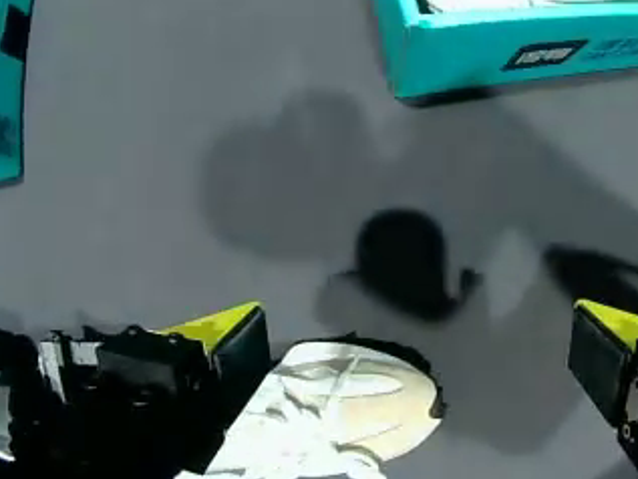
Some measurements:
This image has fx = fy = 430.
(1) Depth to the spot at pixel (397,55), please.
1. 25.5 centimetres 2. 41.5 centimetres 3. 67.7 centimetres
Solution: 1
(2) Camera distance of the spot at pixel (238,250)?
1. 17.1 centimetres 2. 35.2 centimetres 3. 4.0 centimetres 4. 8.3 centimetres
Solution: 2
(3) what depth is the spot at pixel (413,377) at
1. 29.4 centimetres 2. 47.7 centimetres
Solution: 1
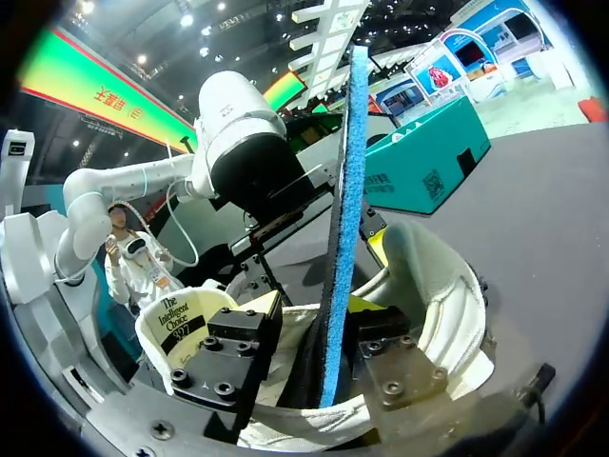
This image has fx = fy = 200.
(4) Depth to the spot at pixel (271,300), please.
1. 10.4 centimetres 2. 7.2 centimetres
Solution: 1
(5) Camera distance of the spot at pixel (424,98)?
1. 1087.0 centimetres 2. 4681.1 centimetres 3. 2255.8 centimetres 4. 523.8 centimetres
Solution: 4
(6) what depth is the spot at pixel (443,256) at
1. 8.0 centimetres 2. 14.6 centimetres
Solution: 1
